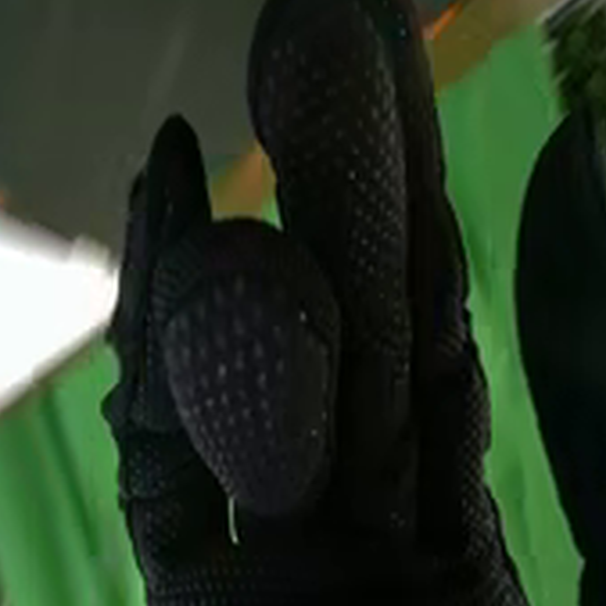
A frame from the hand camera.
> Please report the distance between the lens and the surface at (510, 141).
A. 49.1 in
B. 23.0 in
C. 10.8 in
A. 49.1 in
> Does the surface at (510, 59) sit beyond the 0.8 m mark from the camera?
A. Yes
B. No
A. Yes
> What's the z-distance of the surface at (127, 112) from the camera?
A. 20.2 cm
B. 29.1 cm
A. 20.2 cm
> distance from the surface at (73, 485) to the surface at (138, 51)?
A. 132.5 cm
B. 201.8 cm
A. 132.5 cm
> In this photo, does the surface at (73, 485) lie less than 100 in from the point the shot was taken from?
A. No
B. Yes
B. Yes
